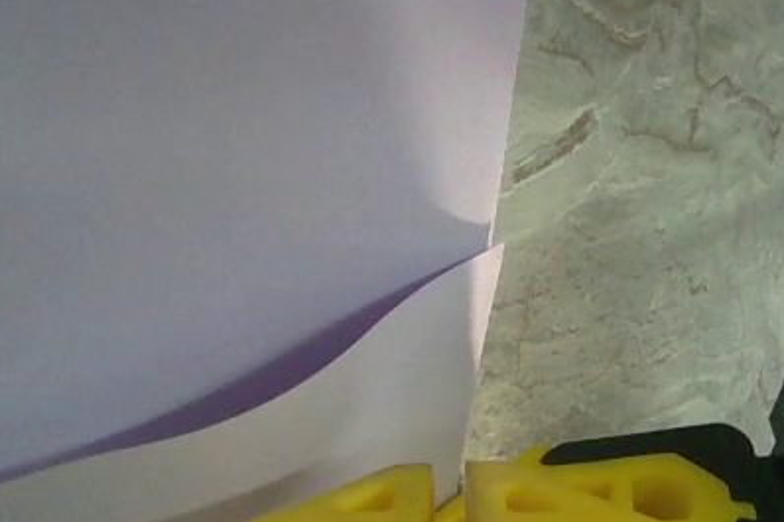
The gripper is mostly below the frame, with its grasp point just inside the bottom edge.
Q: How far does the hand need to go straight ahead to be even with the paper at pixel (389, 404)?
[1] 3.4 centimeters
[2] 6.6 centimeters
A: 1
